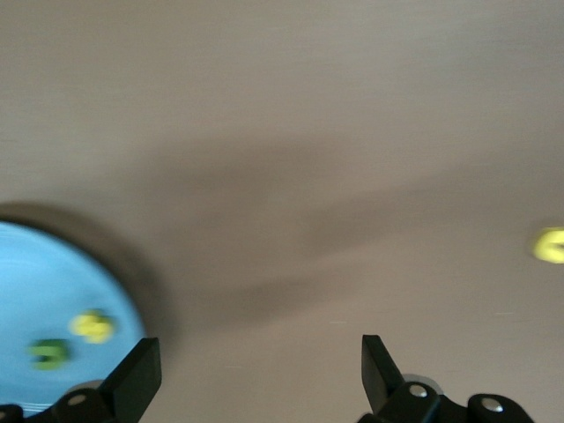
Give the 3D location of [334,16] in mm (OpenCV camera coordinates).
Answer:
(29, -117, 199)

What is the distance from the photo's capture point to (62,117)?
0.711ft

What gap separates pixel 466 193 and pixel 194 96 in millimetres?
192

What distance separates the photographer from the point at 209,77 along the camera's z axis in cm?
20.9

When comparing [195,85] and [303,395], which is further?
[303,395]

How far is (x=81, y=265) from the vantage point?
0.787ft

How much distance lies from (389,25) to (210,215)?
164 mm

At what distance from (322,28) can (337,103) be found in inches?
1.73

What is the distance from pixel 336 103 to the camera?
0.704ft

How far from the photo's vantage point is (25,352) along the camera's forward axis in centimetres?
26.9

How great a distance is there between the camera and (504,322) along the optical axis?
269 millimetres

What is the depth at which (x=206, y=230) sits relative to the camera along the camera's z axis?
242 mm

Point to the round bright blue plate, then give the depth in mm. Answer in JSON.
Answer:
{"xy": [35, 274], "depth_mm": 247}

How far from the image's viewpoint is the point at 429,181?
0.231 meters

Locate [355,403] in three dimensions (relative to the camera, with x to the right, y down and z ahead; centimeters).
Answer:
(6.2, 16.4, 29.5)

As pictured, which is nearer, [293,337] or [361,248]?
[361,248]

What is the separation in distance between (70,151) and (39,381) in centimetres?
19.6
